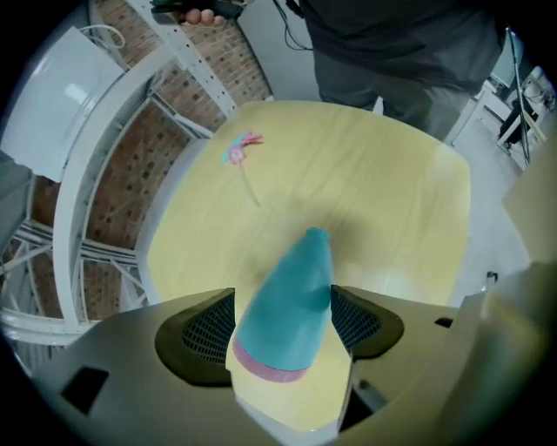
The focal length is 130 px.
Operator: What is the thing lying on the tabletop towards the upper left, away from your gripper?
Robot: A small pink and blue object with a thin stem
Operator: I need to know which of the surface at (225, 268) and the square wooden table located at (392, 192) is farther from the camera.
Robot: I'd go with the surface at (225, 268).
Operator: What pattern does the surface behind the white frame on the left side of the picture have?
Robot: A brick pattern
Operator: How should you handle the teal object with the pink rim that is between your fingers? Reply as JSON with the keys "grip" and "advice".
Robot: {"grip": "gentle but secure, with a finger on each side", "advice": "Its sides taper, so close the fingers evenly, check that it isn't slipping, and move it slowly."}
Operator: the surface at (373, 266) further than 4 inches from cam
Answer yes or no.
Robot: Yes.
